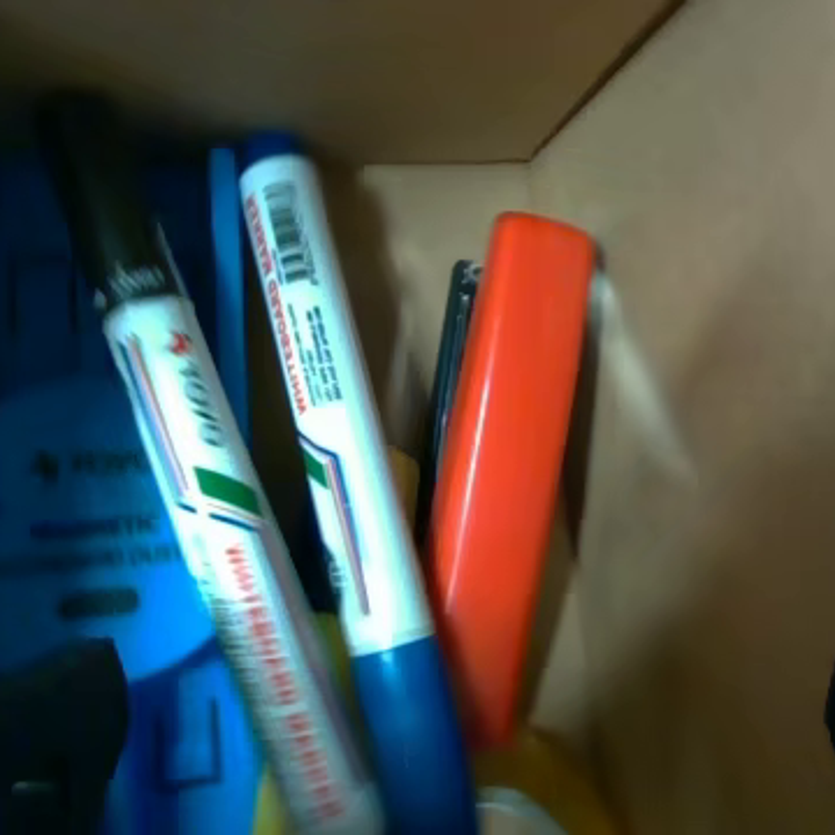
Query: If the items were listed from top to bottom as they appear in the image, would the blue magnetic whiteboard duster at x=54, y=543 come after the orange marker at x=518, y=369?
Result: yes
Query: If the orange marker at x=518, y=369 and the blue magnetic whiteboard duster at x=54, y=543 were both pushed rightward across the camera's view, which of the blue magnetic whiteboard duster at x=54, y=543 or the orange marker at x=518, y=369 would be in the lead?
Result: the orange marker
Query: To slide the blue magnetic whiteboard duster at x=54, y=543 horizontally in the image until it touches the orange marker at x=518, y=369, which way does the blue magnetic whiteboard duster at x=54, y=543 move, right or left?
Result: right
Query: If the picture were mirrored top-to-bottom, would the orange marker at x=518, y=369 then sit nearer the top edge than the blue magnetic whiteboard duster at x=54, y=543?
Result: no
